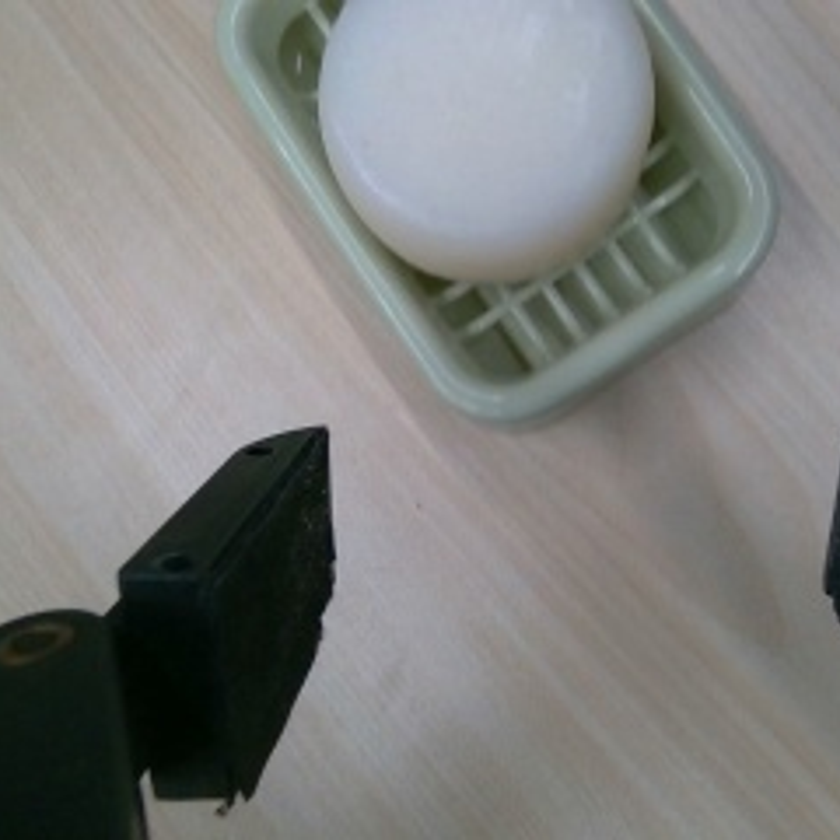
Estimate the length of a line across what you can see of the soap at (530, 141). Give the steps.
Real span ≈ 6.2 cm
Edges: (323, 141), (645, 141)
Span in pixels = 645 - 323 = 322 px
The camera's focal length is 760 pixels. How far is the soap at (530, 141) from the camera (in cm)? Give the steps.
Depth = focal length · real span / span in pixels = 760 · 6.2 / 322 = 14.6 cm
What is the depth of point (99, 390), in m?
0.203
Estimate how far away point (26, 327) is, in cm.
20.5
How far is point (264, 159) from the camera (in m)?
0.200
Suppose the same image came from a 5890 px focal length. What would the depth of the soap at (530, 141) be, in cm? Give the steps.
Depth = focal length · real span / span in pixels = 5890 · 6.2 / 322 = 113.4 cm
